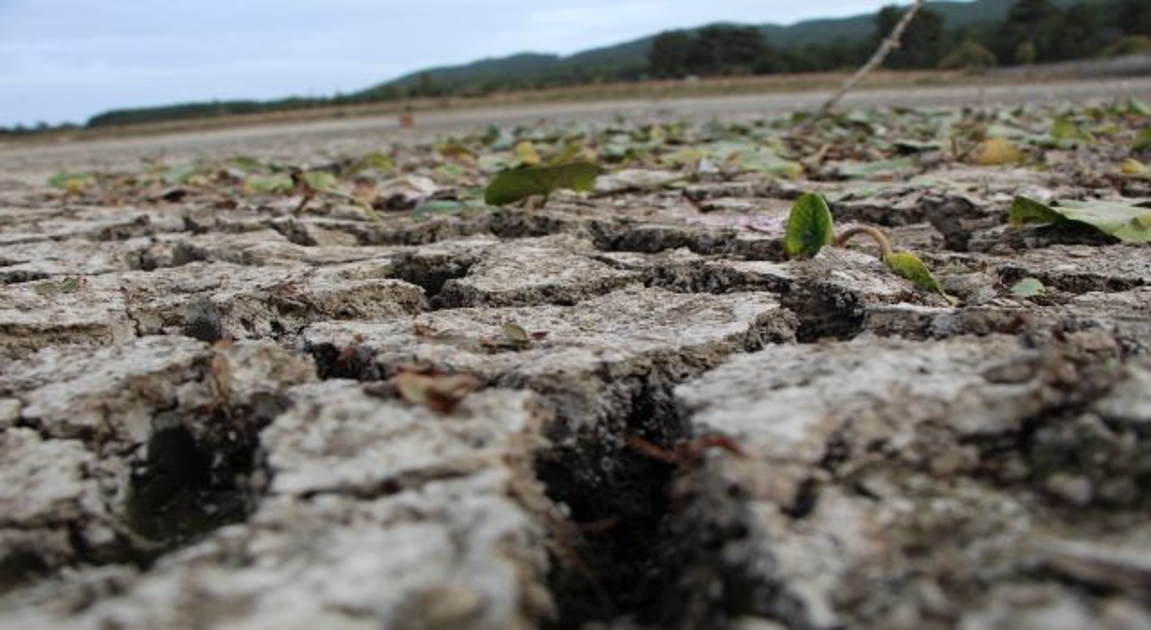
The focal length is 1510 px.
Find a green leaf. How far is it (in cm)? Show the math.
Location: (540, 182)
Edges: (484, 193), (599, 171)
Size in pixels = √((599 - 484)² + (193 - 171)²) = 117 px
Actual size ≈ 8.0 cm
Distance = focal length · actual size / size in pixels = 1510 · 8.0 / 117 = 103.2 cm
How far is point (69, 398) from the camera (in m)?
0.672
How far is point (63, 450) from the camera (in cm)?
64.2
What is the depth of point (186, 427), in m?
0.669
